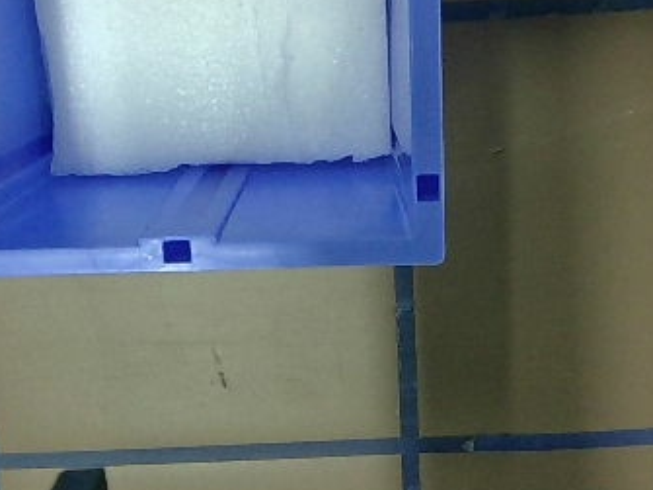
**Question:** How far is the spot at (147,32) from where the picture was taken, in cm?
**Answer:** Somewhere near 41.2 cm.

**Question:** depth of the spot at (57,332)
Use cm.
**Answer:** That's 49.5 cm.

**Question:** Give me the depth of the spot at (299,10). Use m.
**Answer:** It's 0.409 m away.

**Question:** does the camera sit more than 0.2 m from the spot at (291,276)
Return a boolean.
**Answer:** True

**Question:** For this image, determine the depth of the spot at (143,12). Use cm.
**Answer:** I'd say 40.9 cm.

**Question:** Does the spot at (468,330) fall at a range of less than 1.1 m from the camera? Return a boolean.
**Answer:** True

